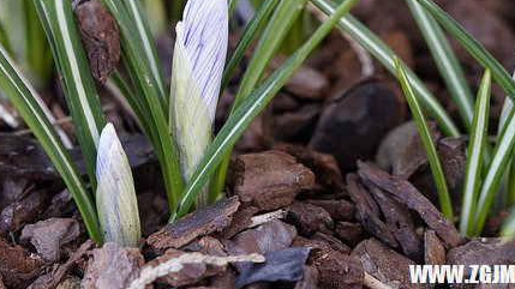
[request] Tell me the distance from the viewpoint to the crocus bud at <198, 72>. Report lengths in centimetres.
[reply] Around 29 cm.
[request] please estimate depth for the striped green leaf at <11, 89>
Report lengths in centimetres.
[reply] The striped green leaf at <11, 89> sits about 28 cm away.
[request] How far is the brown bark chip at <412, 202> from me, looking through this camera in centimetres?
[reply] It's roughly 30 cm from the lens.
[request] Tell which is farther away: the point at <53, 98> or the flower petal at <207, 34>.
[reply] The farther one is the point at <53, 98>.
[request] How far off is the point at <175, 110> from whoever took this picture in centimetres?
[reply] I'd estimate 29 cm.
